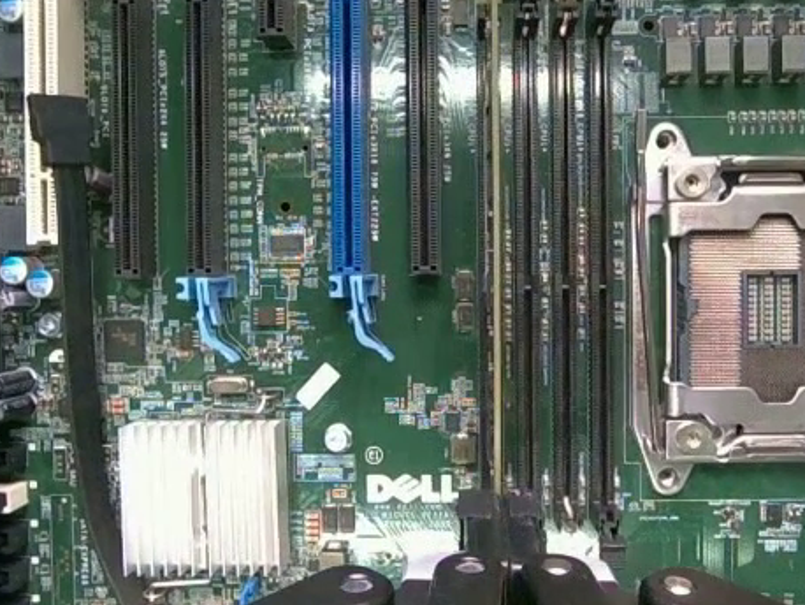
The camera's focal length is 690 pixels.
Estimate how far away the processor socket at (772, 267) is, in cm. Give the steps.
True size ≈ 8.3 cm
Opposite edges: (771, 158), (774, 462)
Size in pixels = sqrt((774 - 771)^2 + (462 - 158)^2) = 304 px
Depth = focal length * true size / size in pixels = 690 * 8.3 / 304 = 18.8 cm
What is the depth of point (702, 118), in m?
0.19
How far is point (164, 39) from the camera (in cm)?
19.6
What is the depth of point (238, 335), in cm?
19.6
